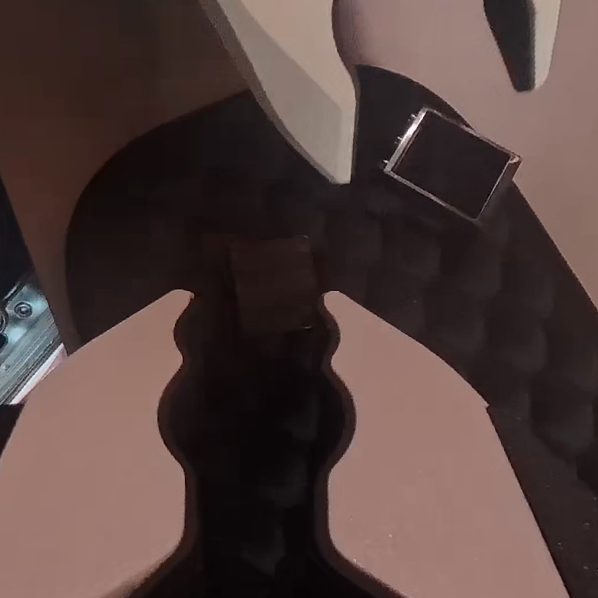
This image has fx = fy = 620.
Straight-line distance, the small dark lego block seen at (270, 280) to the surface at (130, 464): 0.078 m.
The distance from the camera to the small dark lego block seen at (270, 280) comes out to 0.152 m.
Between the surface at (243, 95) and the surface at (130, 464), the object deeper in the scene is the surface at (243, 95).
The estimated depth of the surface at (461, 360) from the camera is 0.156 m.
